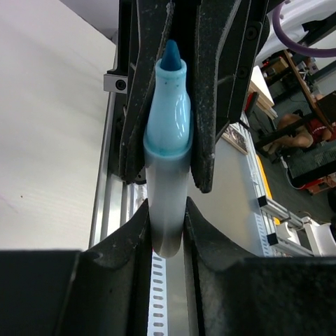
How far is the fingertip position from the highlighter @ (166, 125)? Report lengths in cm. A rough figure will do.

8 centimetres

